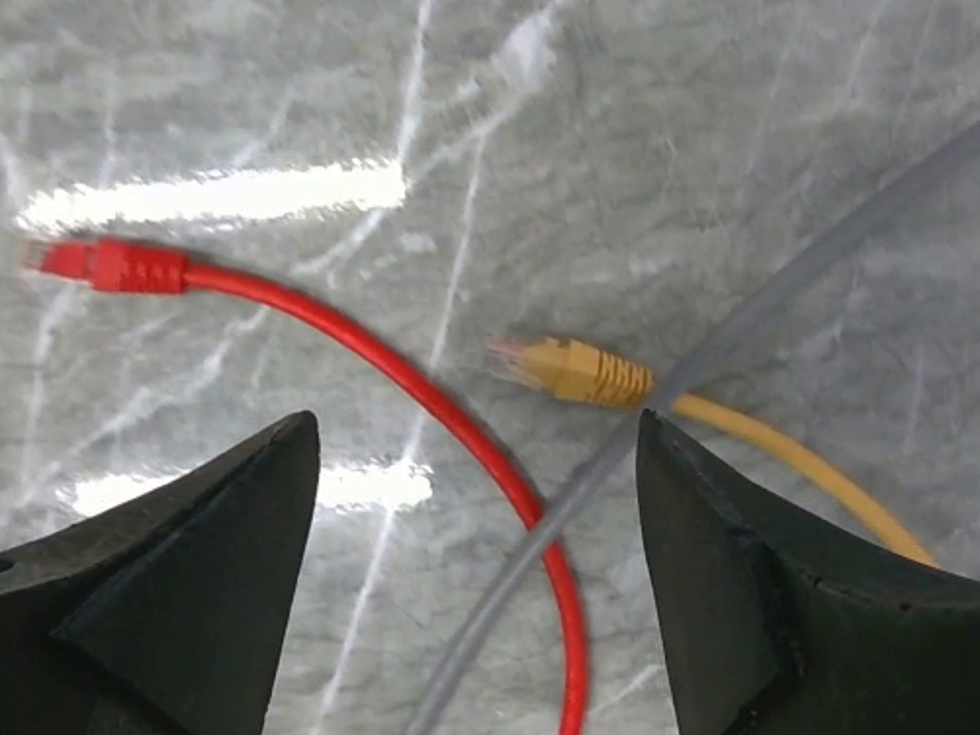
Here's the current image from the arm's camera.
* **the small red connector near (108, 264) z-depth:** 7.6 inches.
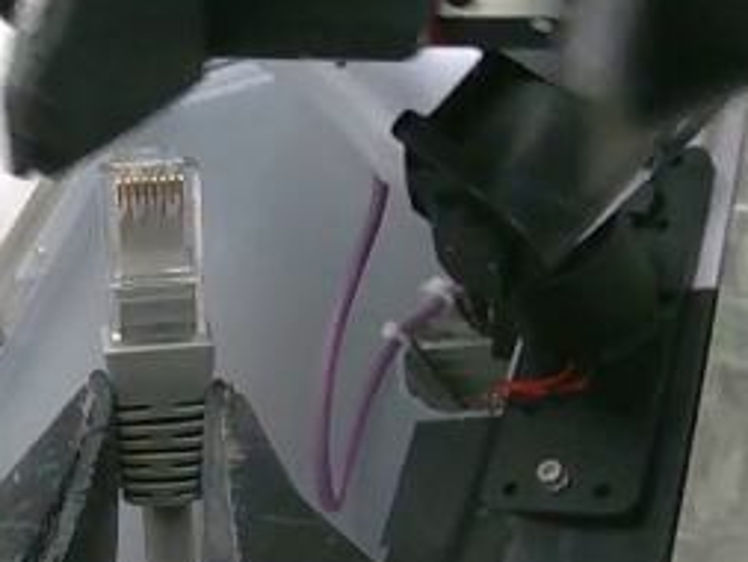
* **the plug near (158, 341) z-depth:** 5.9 inches.
